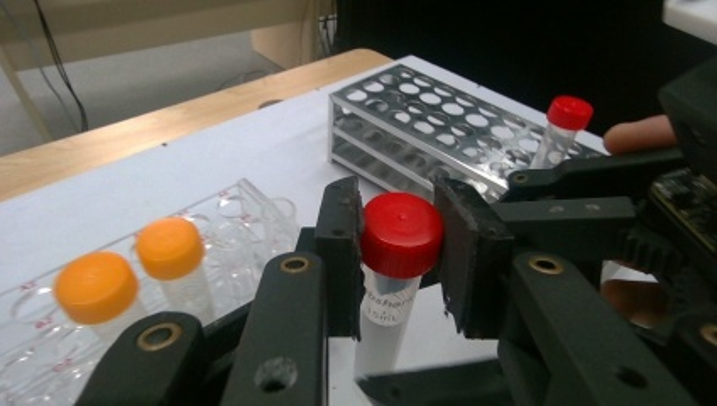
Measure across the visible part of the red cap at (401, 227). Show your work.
Real size ≈ 2.3 cm
Edges: (401, 193), (401, 278)
Size in pixels = 278 - 193 = 85 px
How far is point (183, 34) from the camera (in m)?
1.402
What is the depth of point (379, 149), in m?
0.311
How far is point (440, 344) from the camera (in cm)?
23.7
